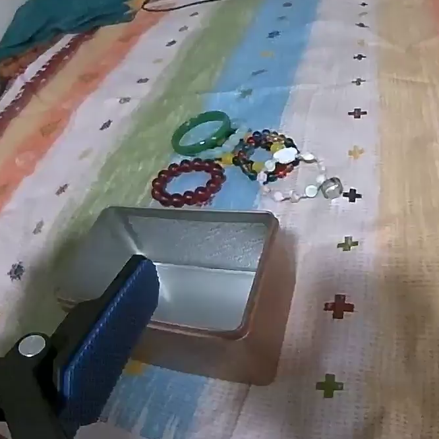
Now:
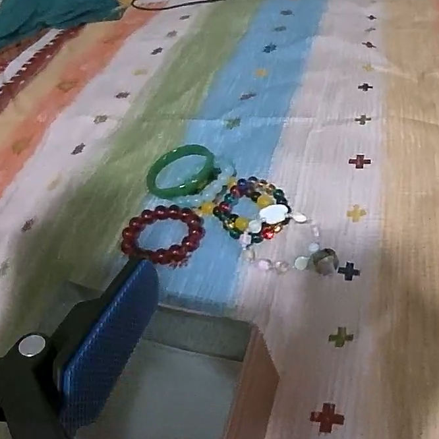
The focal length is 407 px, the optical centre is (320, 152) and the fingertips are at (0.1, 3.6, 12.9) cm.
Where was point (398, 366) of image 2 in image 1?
[400, 267]
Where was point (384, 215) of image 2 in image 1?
[380, 152]
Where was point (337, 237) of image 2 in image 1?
[341, 171]
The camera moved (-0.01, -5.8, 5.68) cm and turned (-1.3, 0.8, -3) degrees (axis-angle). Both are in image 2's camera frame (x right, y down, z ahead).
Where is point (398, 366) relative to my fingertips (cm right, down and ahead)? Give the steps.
Same point in image 1: (400, 267)
Lens distortion: too large to triangulate
Depth: about 23.4 cm
Right of the camera: about 5.0 cm
Down from the camera: about 13.9 cm
Offset = (right, down, depth) - fingertips = (5.0, 13.9, 23.4) - (0.1, 3.6, 12.9) = (4.9, 10.3, 10.5) cm
Between the fingers? no
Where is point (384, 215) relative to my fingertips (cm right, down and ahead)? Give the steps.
Same point in image 1: (380, 152)
Lens distortion: small
Without the rotation = (380, 152) rotated by (1.3, -0.8, 3) degrees = (374, 146)
Disparity in y = 146 - 215 = -69 px
Pixels from centre = 146 - 152 = -6 px
Depth = (focal length * move down - pixels from centre * move ahead) / disparity = (407 * (-5.8) - (-6) * 5.68) / (-69) = (-2360.6 - (-34.08)) / (-69) = -2326.52 / (-69) = 33.7 cm
Right of the camera = (x - centre x) * depth / focal length = (384 - 320) * 33.7 / 407 = 5.3 cm
Down from the camera = (y - centre y) * depth / focal length = (215 - 152) * 33.7 / 407 = 5.2 cm
Offset = (right, down, depth) - fingertips = (5.3, 5.2, 33.7) - (0.1, 3.6, 12.9) = (5.2, 1.6, 20.8) cm
Between the fingers? no
